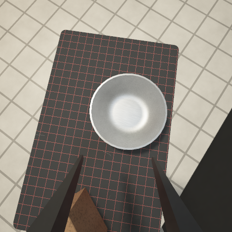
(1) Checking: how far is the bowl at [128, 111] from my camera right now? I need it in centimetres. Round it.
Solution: That's 24 cm.
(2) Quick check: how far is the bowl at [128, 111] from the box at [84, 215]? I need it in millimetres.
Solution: Approximately 178 mm.
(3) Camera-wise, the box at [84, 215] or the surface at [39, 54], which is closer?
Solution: It's the box at [84, 215].
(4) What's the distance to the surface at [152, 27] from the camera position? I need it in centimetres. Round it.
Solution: Somewhere near 27 cm.
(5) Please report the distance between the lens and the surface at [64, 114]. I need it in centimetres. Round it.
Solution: Roughly 25 cm.
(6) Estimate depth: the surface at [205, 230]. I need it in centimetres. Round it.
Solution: The depth is 49 cm.
